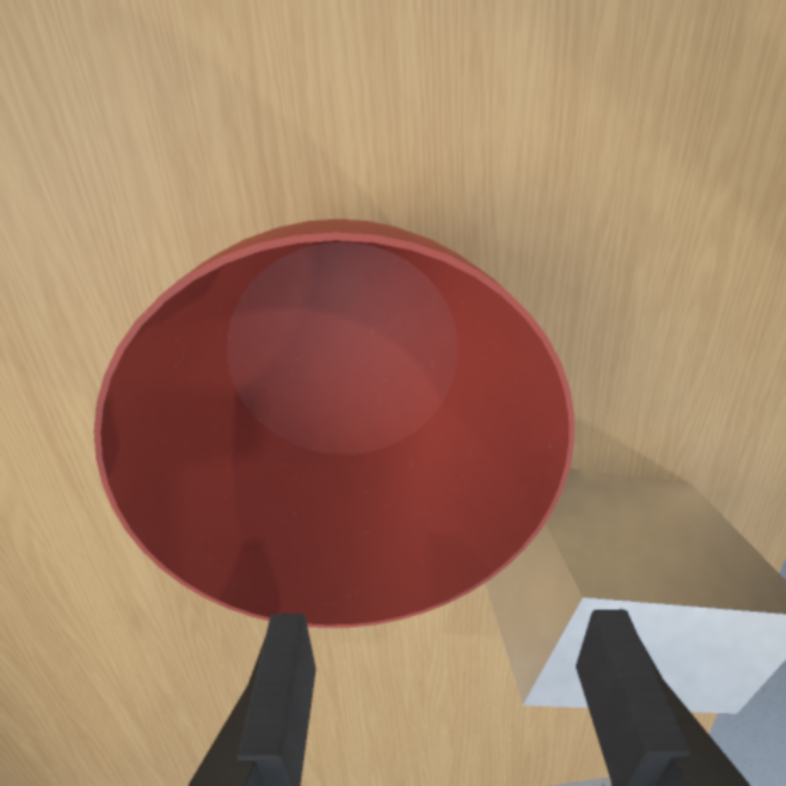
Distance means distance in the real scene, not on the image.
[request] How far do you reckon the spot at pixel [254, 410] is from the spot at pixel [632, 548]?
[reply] 197 millimeters
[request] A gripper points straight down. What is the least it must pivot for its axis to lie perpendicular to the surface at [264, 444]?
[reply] 67°
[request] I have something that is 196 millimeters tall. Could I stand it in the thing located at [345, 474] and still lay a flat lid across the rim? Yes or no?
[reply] no
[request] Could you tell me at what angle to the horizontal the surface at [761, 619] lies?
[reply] 2°
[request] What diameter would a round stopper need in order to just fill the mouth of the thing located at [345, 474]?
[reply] 149 millimeters
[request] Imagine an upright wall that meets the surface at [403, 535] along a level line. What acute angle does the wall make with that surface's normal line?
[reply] 81°
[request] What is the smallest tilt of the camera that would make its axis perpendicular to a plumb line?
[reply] 61°
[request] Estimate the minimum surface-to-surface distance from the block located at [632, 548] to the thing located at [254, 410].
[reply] 40 millimeters
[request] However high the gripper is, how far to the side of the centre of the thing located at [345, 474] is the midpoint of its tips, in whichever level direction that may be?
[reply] 29 millimeters
